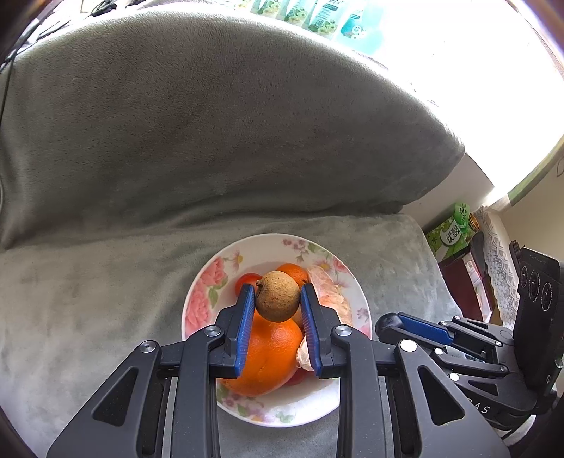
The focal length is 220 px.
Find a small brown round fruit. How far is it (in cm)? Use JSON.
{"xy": [277, 297], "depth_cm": 11.3}
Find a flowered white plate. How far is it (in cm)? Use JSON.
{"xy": [208, 307], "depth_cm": 16.6}
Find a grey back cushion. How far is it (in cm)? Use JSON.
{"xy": [212, 123], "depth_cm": 14.4}
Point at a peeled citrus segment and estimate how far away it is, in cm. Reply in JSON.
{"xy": [330, 292], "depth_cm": 18.3}
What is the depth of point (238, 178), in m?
0.21
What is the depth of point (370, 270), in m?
0.28
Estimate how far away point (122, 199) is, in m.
0.18
